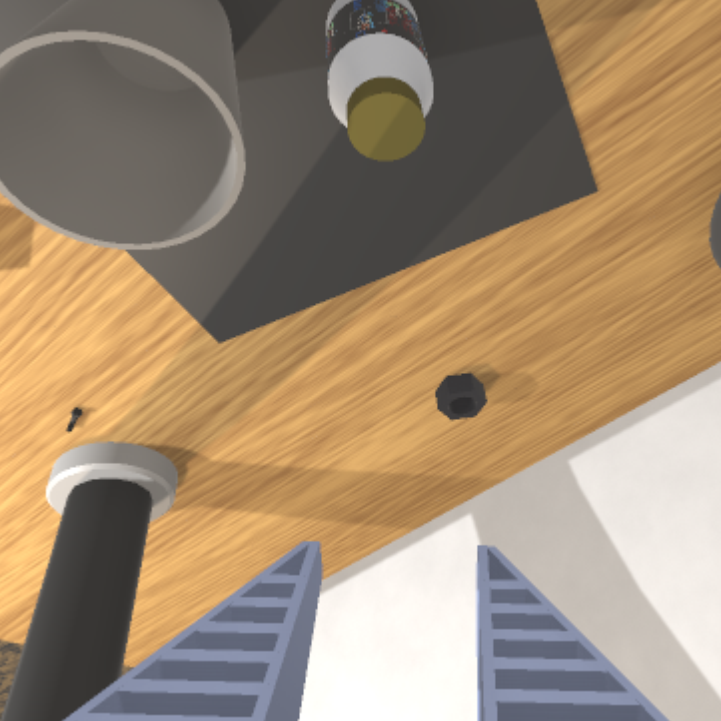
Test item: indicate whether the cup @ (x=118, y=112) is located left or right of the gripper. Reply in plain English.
Left, I think.
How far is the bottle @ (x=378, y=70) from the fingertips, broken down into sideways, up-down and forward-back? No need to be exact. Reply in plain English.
I'd say 2 cm left, 6 cm up and 18 cm forward.
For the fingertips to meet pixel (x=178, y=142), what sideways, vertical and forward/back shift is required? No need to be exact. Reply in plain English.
12 cm left, 2 cm up and 21 cm forward.
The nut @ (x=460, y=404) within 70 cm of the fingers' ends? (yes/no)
yes
